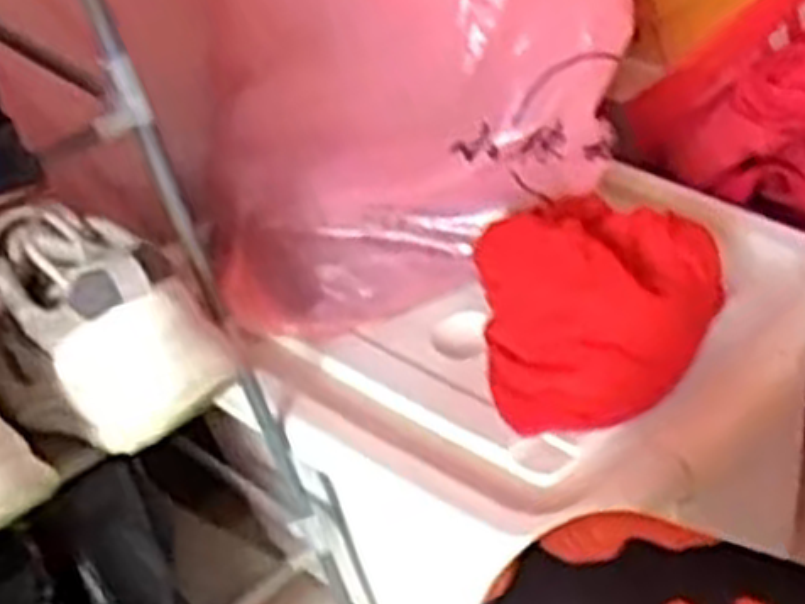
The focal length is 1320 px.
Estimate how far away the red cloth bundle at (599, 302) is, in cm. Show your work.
Edge pixels: (479, 286), (725, 286)
True size: about 15.2 cm
Apparent size = 725 - 479 = 246 px
Distance from the camera = focal length * true size / apparent size = 1320 * 15.2 / 246 = 81.6 cm
